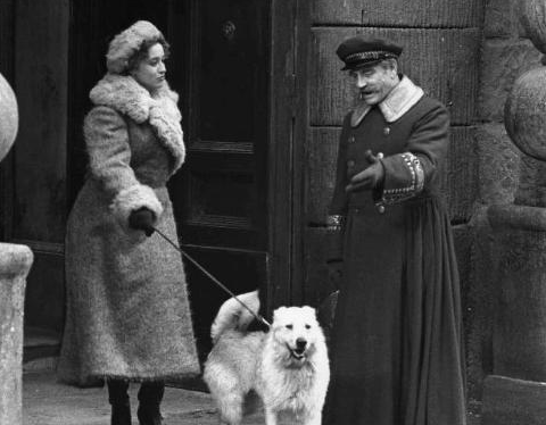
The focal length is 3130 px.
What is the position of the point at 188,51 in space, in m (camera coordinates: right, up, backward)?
(-0.43, 0.82, -15.89)

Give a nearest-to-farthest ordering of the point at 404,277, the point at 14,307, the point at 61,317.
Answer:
the point at 14,307 → the point at 404,277 → the point at 61,317

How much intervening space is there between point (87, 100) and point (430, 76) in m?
2.18

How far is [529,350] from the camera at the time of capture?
1480 centimetres

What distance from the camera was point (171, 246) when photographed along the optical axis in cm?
1352

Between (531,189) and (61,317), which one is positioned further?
(61,317)

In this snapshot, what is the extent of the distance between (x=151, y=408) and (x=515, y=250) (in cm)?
213

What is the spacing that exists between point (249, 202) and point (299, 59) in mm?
847

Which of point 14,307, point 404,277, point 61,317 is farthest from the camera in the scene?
point 61,317

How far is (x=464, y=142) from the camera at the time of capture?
16110mm

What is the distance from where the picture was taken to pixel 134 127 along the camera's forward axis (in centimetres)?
1336

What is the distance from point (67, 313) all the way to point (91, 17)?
3325 millimetres

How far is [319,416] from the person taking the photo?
41.2ft

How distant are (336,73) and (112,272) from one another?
7.03ft

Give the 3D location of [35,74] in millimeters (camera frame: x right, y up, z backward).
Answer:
(-1422, 829, -18730)

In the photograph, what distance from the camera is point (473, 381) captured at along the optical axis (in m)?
16.3

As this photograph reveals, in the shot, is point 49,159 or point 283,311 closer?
point 283,311

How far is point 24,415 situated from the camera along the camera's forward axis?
15.3 meters

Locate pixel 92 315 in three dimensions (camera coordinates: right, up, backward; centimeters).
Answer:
(-78, -45, -1351)

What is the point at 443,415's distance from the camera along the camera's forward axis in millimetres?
13212

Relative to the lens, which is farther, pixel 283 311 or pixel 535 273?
pixel 535 273

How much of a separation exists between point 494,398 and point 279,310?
288 cm

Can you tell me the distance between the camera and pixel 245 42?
50.5ft
